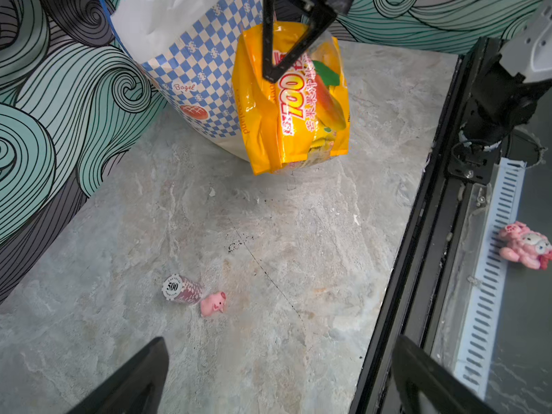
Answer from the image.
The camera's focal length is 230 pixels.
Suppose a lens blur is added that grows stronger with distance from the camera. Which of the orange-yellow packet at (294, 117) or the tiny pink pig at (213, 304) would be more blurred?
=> the tiny pink pig
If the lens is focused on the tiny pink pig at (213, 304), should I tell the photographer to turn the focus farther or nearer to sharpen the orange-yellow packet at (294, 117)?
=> nearer
